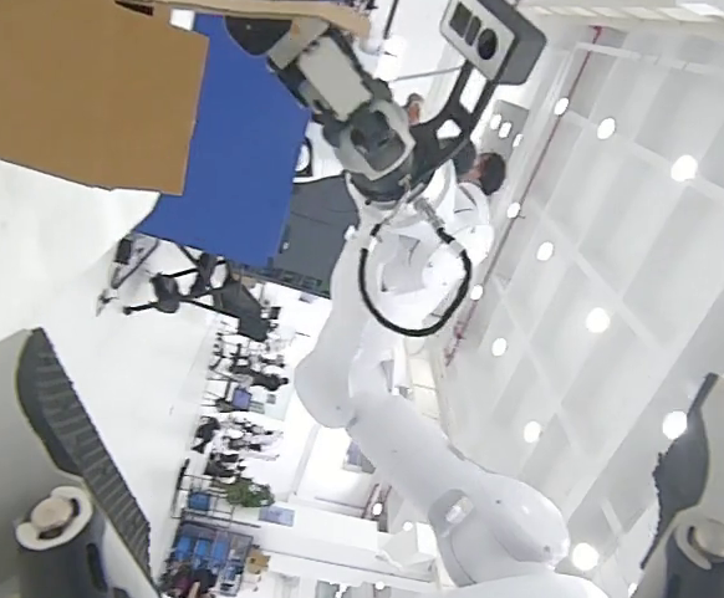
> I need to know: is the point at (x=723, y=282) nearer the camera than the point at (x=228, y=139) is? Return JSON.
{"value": false}
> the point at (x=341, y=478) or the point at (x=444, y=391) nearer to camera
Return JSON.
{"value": "point at (x=341, y=478)"}
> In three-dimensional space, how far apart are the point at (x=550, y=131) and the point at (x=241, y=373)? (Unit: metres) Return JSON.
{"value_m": 4.91}
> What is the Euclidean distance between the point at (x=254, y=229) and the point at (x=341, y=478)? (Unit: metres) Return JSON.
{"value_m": 6.07}
